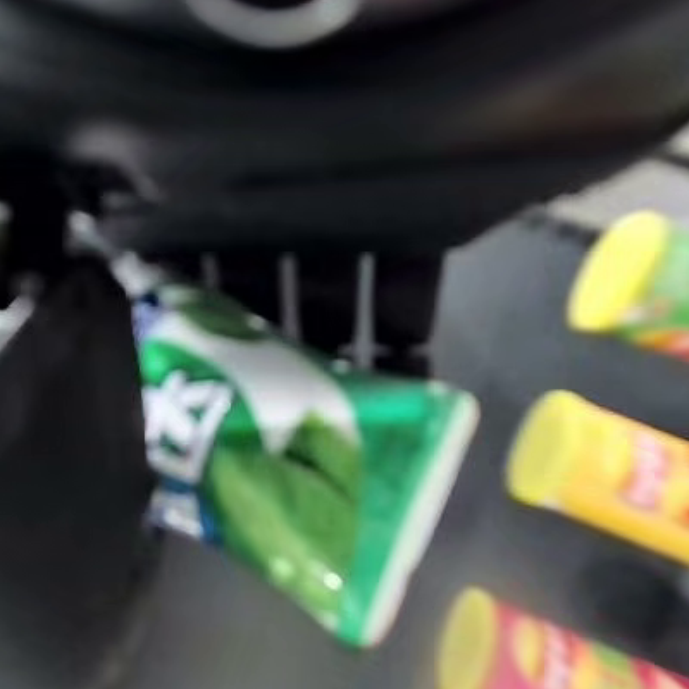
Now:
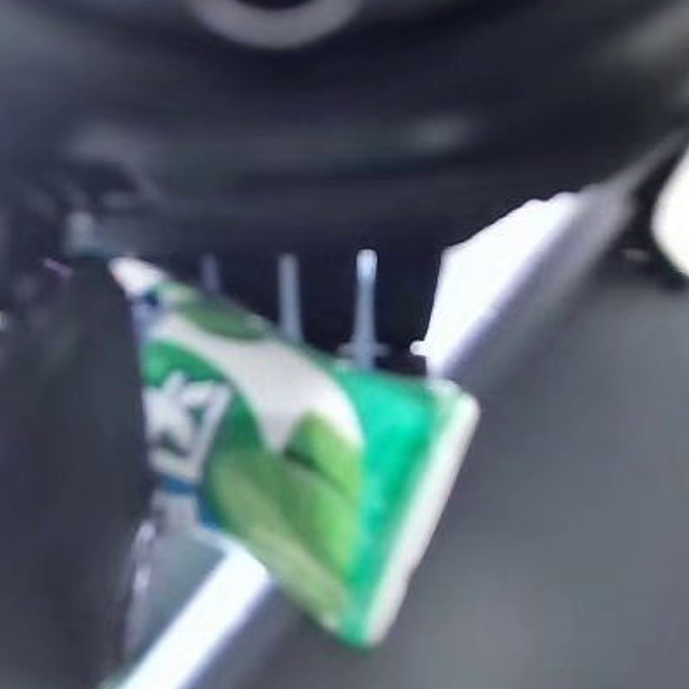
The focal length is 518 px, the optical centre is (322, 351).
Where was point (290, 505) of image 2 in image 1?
moved
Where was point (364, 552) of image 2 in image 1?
moved
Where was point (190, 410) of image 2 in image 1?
moved
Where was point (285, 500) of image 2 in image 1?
moved
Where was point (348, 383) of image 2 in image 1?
moved
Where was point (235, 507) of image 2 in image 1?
moved
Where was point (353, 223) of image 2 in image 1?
on the gripper
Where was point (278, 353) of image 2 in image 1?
moved
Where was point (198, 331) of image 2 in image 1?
moved
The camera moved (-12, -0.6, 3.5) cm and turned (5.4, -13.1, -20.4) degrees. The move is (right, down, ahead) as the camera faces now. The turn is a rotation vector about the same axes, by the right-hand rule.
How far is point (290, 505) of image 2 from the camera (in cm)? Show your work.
Match in image 1: it moved, so can't triangulate
Estimated depth ≈ 8.9 cm
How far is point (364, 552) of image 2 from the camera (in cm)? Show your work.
Match in image 1: it moved, so can't triangulate
Estimated depth ≈ 8.5 cm
